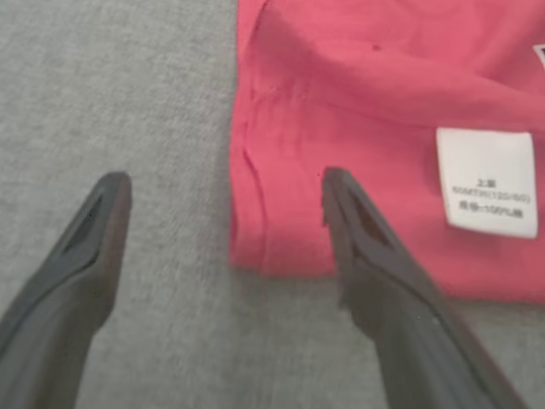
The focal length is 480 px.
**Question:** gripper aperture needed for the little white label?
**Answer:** about 26 mm

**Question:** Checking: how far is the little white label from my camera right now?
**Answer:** about 138 mm

